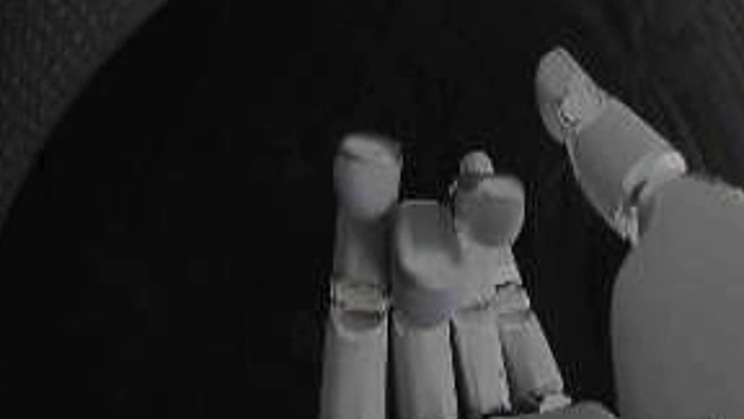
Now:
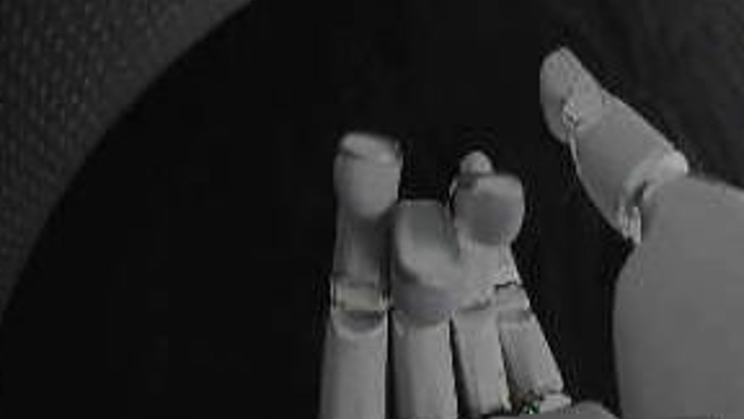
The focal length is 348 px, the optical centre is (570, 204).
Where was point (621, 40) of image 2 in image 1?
[619, 20]
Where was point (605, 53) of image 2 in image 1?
[603, 32]
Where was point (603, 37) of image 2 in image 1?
[601, 17]
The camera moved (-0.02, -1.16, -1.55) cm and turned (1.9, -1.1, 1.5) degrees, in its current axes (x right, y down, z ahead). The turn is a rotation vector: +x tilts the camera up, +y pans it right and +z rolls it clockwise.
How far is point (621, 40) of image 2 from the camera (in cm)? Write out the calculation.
Match in image 1: (619, 20)
Lens distortion: too large to triangulate
Depth by eye: about 103.9 cm
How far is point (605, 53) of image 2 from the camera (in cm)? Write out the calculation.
Match in image 1: (603, 32)
Lens distortion: too large to triangulate
Depth by eye: about 98.8 cm
